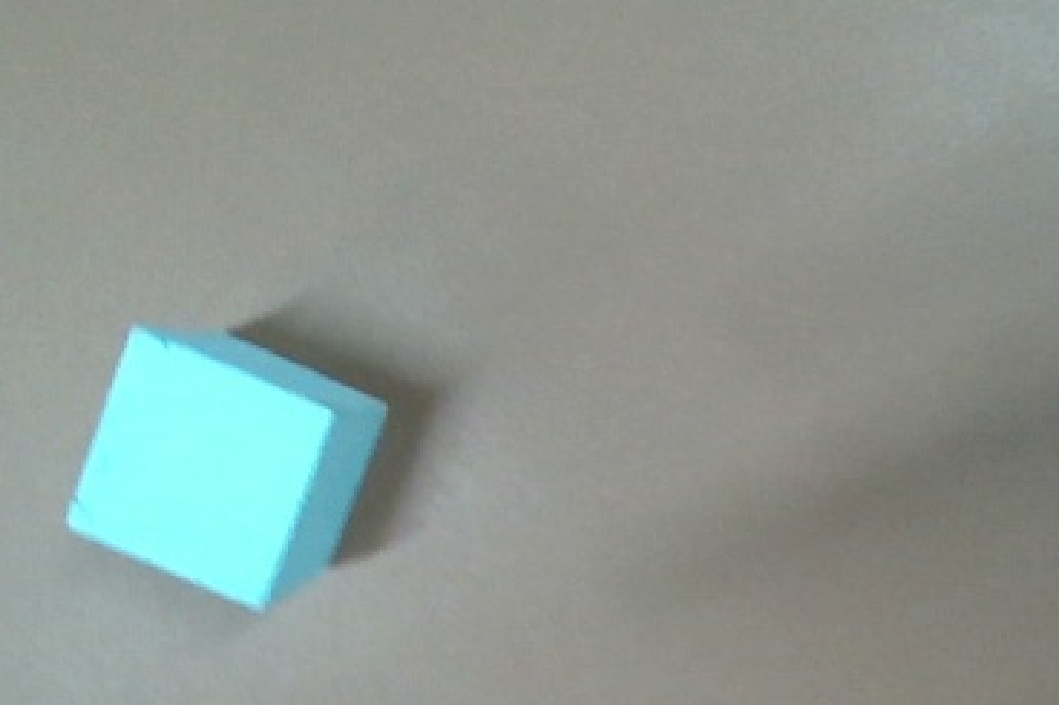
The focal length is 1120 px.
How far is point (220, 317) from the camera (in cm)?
35.0
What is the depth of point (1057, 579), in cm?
34.5
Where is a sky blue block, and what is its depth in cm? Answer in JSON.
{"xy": [225, 464], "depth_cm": 28.2}
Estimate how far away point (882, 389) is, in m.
0.344
